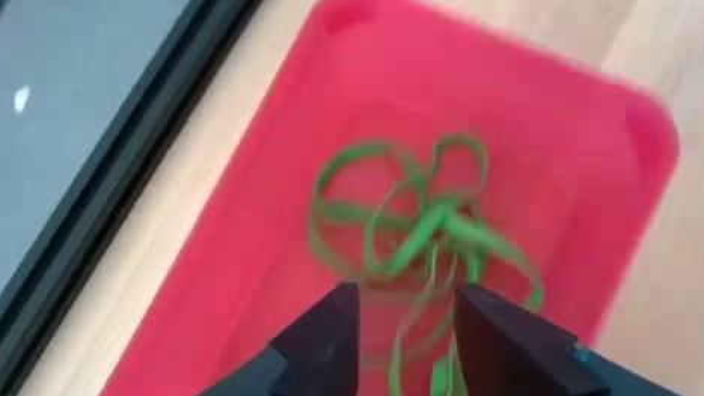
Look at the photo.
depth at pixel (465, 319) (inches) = 4
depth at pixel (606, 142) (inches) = 7
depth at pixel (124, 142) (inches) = 9
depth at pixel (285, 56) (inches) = 9
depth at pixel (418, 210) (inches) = 8
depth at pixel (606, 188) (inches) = 8
